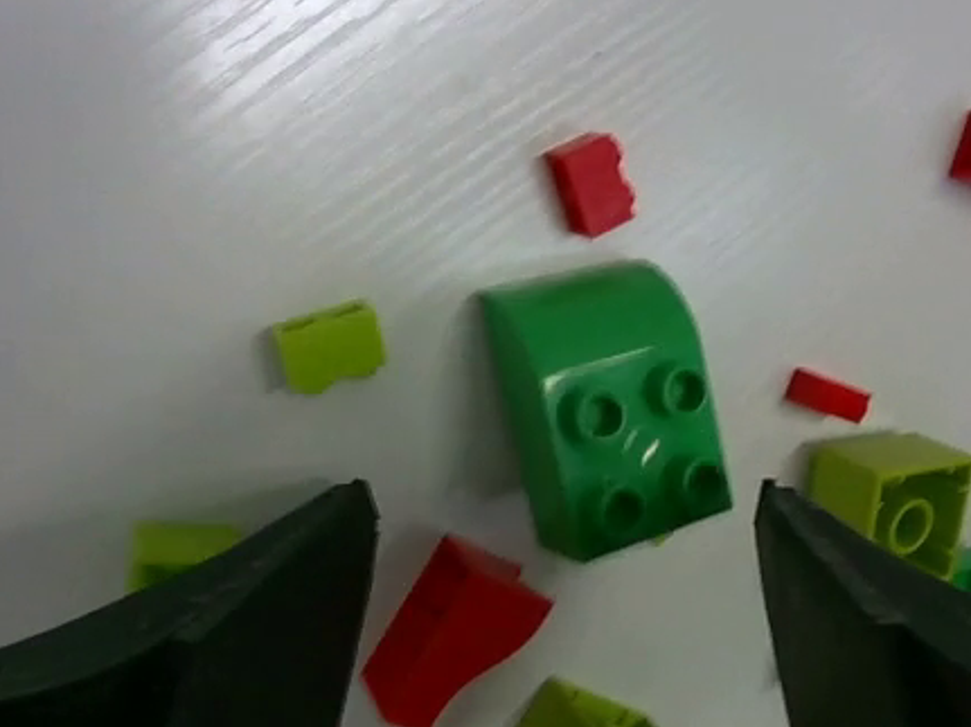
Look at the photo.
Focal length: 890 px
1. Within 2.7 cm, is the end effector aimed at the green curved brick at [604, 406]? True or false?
true
